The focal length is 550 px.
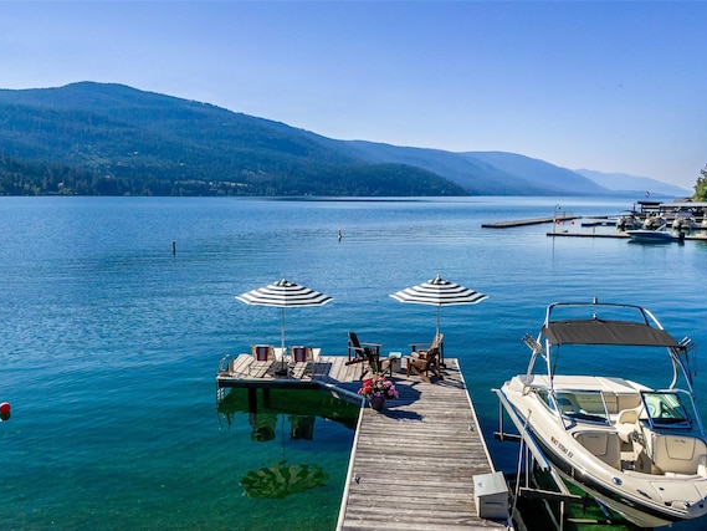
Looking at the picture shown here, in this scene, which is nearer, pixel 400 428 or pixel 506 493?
pixel 506 493

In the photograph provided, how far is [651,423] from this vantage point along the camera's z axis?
11.6 meters

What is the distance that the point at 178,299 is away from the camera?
37.2 meters

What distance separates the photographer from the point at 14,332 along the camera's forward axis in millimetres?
28312

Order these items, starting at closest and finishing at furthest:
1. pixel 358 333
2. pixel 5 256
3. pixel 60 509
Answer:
pixel 60 509, pixel 358 333, pixel 5 256

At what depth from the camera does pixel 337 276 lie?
47.5 metres

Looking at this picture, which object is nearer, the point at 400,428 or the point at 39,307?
the point at 400,428

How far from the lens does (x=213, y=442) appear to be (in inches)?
665

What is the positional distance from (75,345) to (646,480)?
2457cm

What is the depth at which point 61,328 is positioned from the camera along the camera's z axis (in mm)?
29010

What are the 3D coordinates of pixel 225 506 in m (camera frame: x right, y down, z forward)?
(-3.10, 5.84, 13.27)

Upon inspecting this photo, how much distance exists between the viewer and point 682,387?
21.4 metres

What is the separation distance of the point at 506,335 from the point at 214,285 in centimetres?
2369

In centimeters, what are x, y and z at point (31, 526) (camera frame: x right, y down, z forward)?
(-732, 594, 1242)

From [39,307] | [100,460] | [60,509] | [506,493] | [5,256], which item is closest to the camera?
[506,493]

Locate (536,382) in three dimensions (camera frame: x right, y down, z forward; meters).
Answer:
(5.26, 3.37, 15.90)

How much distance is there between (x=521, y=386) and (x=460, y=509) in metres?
5.64

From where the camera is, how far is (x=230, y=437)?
56.8 feet

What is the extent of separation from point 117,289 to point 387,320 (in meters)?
21.7

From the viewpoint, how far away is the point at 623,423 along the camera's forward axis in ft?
43.3

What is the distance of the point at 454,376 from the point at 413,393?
2207mm

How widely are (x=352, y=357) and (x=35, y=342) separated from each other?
16.0m
